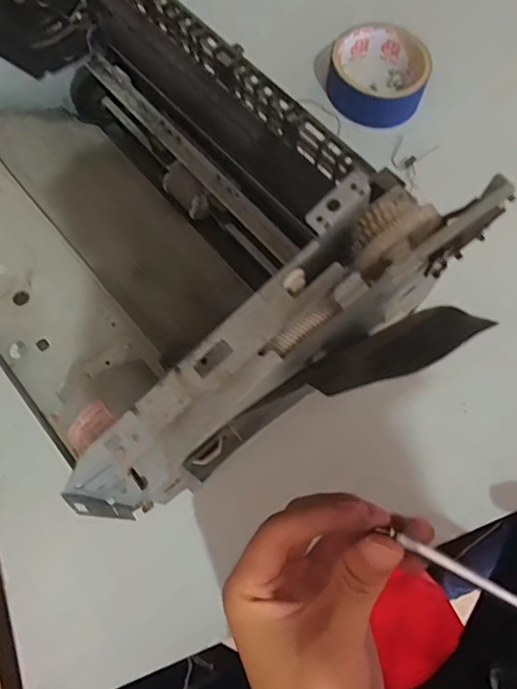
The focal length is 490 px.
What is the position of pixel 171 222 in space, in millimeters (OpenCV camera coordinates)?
(-62, -87, 350)

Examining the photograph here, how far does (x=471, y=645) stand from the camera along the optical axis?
22.06 inches

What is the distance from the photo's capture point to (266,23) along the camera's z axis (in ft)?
1.612

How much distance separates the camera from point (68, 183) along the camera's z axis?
0.336 m

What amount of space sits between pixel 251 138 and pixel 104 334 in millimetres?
145

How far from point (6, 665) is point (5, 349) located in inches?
7.47

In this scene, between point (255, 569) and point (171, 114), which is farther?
point (171, 114)

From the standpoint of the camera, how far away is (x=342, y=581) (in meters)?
0.214

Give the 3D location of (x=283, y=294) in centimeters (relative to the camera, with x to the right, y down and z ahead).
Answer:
(0.9, -1.8, 17.8)

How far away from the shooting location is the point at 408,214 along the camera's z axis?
0.582 ft

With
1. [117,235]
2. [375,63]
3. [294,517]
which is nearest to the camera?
[294,517]

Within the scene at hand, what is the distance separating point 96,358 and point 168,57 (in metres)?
0.199

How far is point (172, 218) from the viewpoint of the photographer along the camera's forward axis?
35.4 cm

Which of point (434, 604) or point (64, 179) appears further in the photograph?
point (434, 604)

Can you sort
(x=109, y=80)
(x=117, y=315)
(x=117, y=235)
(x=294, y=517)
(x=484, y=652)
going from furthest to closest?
(x=484, y=652), (x=109, y=80), (x=117, y=235), (x=117, y=315), (x=294, y=517)

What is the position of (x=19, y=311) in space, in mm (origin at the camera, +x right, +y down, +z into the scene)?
(-139, -19, 284)

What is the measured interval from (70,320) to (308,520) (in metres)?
0.172

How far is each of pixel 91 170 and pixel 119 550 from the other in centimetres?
26.7

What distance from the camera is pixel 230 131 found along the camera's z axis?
0.306 metres

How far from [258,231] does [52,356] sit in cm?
14.9

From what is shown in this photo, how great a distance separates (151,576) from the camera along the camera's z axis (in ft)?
1.070

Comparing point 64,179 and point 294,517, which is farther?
point 64,179

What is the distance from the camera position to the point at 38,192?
0.315 meters
